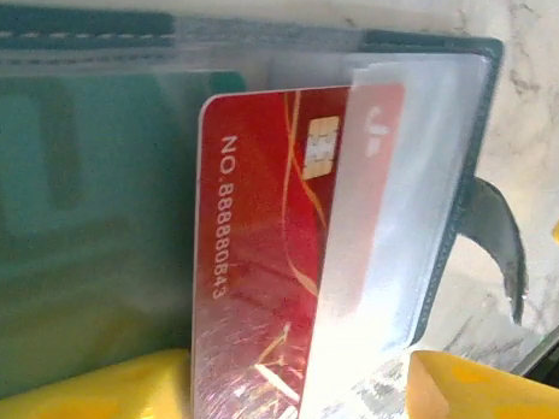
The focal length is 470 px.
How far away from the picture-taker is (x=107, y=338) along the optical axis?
0.086m

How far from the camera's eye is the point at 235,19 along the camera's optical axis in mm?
81

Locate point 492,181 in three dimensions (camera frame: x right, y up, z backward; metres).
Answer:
(0.081, 0.011, -0.178)

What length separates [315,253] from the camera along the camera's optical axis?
0.100m

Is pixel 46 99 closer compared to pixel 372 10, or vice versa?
pixel 46 99

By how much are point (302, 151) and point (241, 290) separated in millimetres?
28

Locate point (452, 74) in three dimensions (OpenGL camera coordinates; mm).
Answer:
(46, 36, -124)

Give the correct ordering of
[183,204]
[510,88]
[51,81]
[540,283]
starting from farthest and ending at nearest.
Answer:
1. [540,283]
2. [510,88]
3. [183,204]
4. [51,81]

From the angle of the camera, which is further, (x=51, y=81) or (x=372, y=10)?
(x=372, y=10)

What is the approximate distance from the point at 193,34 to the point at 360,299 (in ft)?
0.266

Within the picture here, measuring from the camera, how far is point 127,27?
2.76 inches

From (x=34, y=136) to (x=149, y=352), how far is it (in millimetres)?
48

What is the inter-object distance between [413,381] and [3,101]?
8.2cm

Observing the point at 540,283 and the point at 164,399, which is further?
the point at 540,283

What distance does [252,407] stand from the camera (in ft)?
0.339

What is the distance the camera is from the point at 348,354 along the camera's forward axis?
5.39 inches

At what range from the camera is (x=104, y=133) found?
0.072 m

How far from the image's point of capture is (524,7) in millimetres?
145

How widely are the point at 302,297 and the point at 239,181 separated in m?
0.038

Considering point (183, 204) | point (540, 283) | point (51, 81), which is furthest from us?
point (540, 283)

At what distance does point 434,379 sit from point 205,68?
2.54 inches

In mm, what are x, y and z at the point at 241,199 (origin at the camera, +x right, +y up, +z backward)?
(-6, 2, -78)

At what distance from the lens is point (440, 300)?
188 mm
